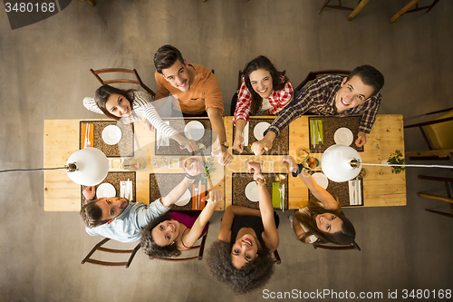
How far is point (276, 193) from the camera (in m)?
2.10
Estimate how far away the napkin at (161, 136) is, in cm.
217.2
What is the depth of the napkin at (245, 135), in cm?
211.3
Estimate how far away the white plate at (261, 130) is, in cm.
210.9
